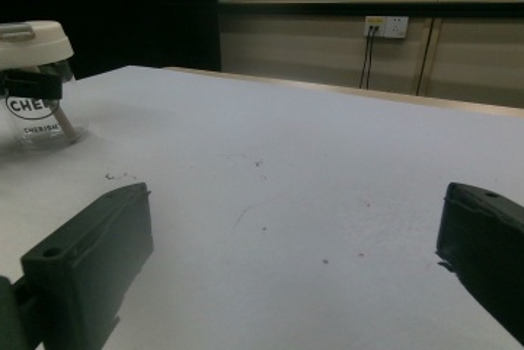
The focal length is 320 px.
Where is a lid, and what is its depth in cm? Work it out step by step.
Pixel: (25, 44)
Endpoints: (13, 24), (17, 67)
Apparent size = √((17 - 13)² + (67 - 24)²) = 43 px
Actual size ≈ 3.6 cm
Distance from the camera = focal length × actual size / apparent size = 320 × 3.6 / 43 = 26.8 cm
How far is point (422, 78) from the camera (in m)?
1.35
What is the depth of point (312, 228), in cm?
20.8
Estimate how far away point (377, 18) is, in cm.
130.7
